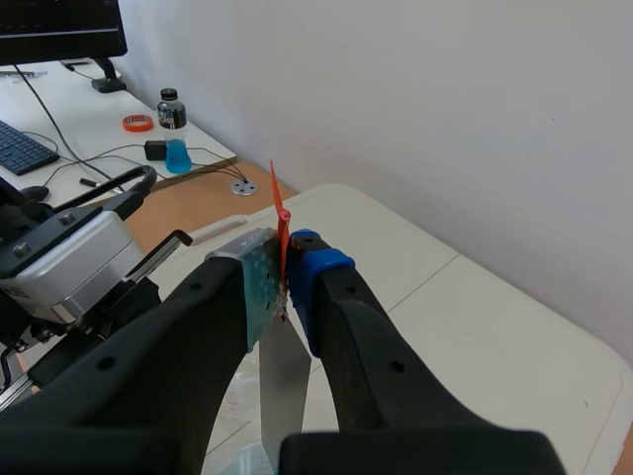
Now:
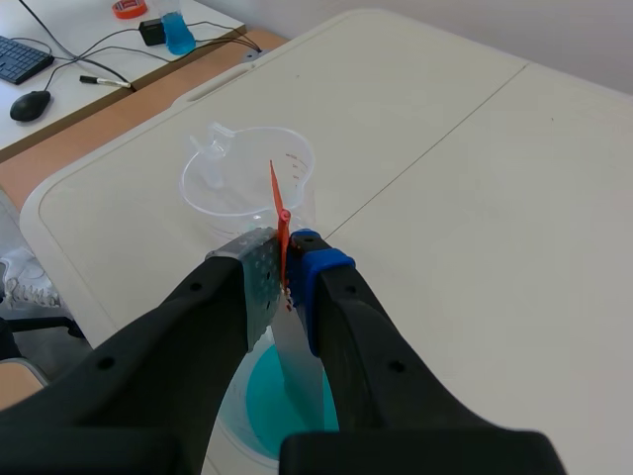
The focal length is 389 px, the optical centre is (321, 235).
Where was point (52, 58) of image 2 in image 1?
[58, 157]
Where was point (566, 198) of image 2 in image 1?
[476, 375]
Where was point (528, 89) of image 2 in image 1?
[456, 276]
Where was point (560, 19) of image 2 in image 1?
[484, 218]
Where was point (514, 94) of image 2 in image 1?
[446, 279]
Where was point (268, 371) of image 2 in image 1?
out of view
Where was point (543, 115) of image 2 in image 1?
[465, 300]
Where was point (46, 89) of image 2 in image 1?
[46, 185]
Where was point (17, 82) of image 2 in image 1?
[19, 173]
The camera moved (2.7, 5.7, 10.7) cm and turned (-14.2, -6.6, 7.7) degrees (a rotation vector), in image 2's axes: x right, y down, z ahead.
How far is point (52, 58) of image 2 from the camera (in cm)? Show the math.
Match in image 1: (58, 157)
Lens distortion: small
Corrected for the turn = (58, 157) rotated by (14.2, 6.6, -7.7) degrees = (89, 94)
Disparity in x = 89 − 52 = 37 px
Pixels from centre = 89 − 321 = -232 px
Depth = (focal length × move right − pixels from centre × move ahead) / disparity = (389 × 2.7 − (-232) × 10.7) / 37 = (1050.3 − (-2482.4)) / 37 = 3532.7 / 37 = 95.5 cm
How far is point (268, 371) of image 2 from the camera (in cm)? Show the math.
Match in image 1: out of view, so can't triangulate
Depth by eye ≈ 25.1 cm
